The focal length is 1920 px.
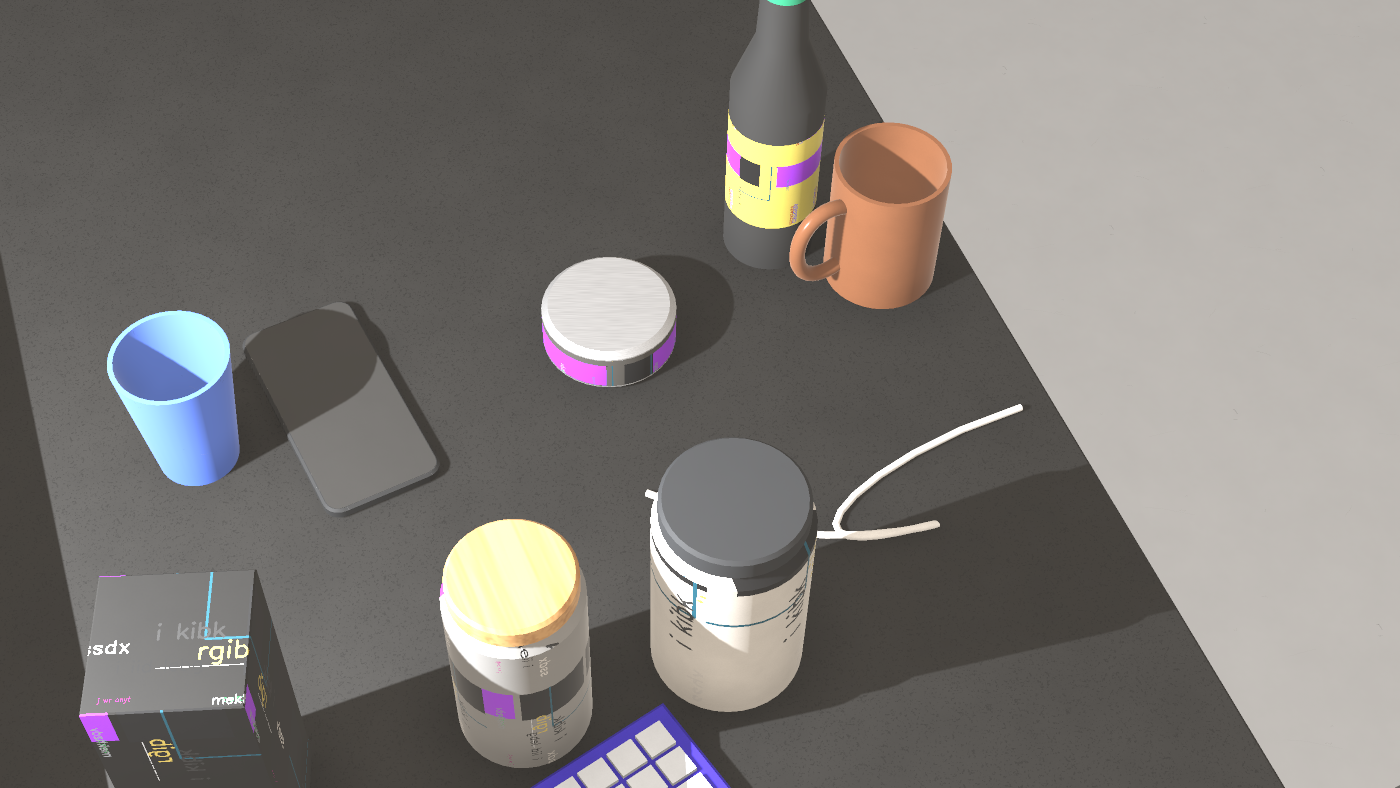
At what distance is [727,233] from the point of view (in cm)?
126.9

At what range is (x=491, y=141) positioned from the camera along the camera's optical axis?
4.384ft

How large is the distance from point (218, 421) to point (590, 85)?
0.40 meters

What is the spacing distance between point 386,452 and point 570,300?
0.15 metres

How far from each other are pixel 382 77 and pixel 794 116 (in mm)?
360

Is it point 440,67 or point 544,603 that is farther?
point 440,67

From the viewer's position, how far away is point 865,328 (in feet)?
4.07

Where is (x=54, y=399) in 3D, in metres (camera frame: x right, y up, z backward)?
(-0.401, -0.003, -1.192)

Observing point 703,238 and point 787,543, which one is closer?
point 787,543

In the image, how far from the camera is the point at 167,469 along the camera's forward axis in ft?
3.75

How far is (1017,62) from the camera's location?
2505 mm

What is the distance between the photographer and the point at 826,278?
1266 mm

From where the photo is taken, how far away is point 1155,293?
89.28 inches

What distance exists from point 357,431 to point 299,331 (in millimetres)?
90

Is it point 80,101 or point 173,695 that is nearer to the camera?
point 173,695

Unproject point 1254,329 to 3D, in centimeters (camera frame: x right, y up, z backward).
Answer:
(64.7, 7.5, -223.7)

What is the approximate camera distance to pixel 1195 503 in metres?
2.09
